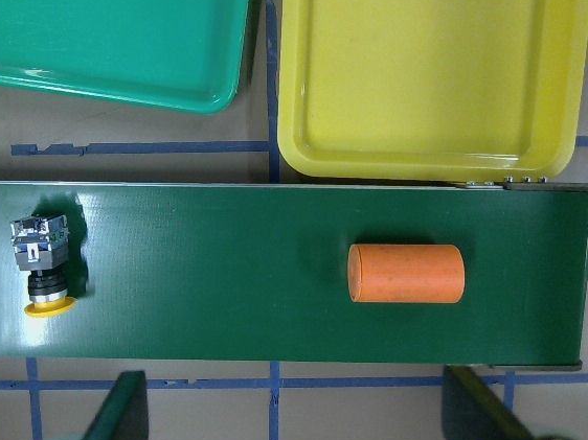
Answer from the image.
From the fingertips, the distance to the orange cylinder comes to 23.0 cm.
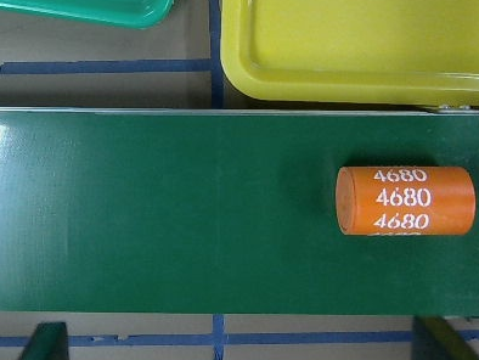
From the fingertips, the distance to the orange cylinder seen at [379, 200] comes to 24.0 cm.
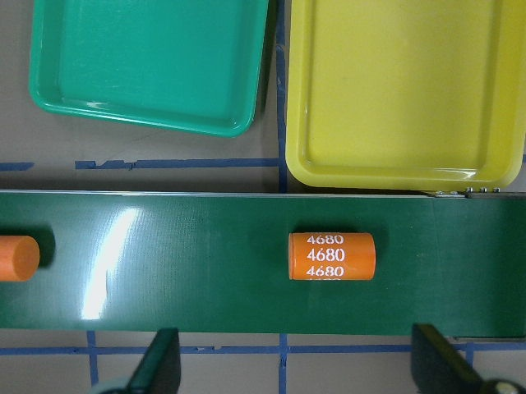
From the fingertips, the distance to the orange cylinder seen at [320, 256] comes to 21.3 cm.
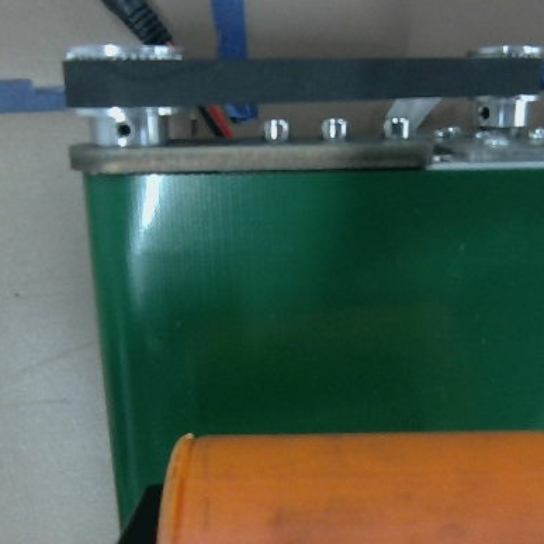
From the fingertips, the distance to the orange cylinder comes to 4.0 cm.
